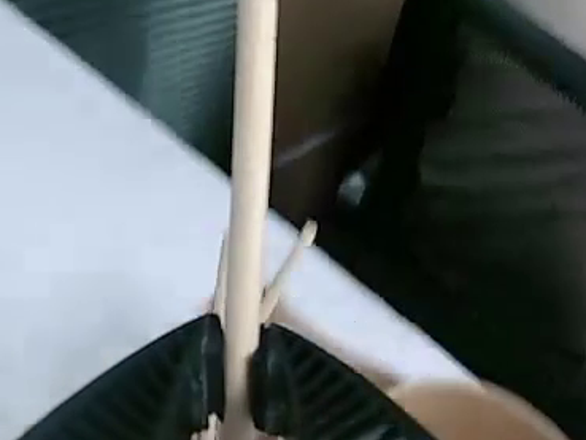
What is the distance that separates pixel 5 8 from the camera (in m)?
0.638

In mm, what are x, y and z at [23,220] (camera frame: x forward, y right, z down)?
(469, -179, 0)

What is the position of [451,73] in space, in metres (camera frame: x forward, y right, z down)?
(0.630, 0.138, -0.127)

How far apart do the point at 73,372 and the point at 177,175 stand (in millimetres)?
194

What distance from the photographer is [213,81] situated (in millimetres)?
1298

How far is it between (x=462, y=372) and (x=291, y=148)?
39.18 inches

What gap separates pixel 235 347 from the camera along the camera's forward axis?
13.7cm

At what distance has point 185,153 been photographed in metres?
0.573

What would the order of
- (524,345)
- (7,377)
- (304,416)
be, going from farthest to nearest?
(524,345), (7,377), (304,416)

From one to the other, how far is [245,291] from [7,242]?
36.1 cm

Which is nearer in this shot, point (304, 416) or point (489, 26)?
point (304, 416)

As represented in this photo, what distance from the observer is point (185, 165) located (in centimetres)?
56.2

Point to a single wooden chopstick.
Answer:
(256,78)

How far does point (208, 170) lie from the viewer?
0.567m

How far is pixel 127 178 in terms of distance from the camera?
20.85 inches

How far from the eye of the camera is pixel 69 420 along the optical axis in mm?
103

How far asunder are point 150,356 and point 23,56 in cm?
53.8

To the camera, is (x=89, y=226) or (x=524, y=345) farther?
(x=524, y=345)
